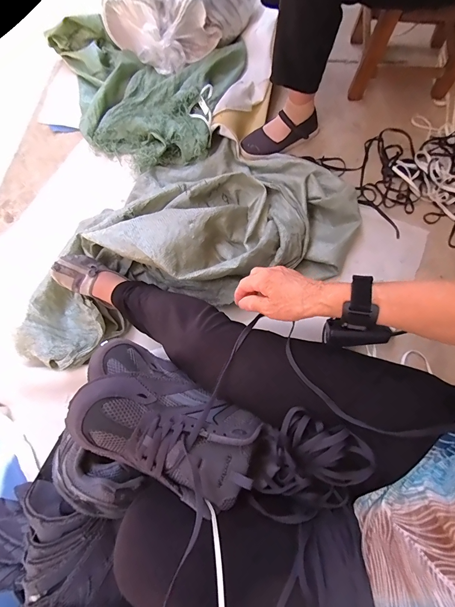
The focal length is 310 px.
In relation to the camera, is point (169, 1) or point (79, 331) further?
point (169, 1)

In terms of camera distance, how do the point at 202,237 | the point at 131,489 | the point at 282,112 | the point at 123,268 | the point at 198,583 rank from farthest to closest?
the point at 282,112 → the point at 123,268 → the point at 202,237 → the point at 131,489 → the point at 198,583

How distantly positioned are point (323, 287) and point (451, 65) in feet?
3.285

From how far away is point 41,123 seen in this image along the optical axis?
3.368ft

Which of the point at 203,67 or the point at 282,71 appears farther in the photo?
the point at 203,67

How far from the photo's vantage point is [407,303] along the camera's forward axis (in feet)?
1.011

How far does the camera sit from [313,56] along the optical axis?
70.6 cm

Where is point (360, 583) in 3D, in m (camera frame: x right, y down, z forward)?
(0.130, 0.274, 0.304)

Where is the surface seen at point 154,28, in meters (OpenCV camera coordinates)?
(-0.213, -0.805, 0.910)

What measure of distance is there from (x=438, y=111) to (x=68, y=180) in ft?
3.737

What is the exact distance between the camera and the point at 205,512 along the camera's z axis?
337 millimetres

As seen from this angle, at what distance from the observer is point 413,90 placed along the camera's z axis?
0.945 meters

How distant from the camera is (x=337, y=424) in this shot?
1.160 ft

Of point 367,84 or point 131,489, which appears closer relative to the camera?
point 131,489

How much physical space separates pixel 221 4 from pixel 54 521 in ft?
4.275

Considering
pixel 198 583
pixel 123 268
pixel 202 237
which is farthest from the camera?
pixel 123 268

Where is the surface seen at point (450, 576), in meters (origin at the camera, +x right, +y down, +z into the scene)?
(0.182, 0.222, 0.253)

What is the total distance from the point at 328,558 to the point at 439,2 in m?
1.033

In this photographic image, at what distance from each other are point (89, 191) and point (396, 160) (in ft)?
2.921

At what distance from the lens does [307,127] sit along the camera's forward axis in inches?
35.13

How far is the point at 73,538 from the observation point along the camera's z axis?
416 millimetres

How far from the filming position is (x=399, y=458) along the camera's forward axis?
1.072 feet

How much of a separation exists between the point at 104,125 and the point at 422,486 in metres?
1.090
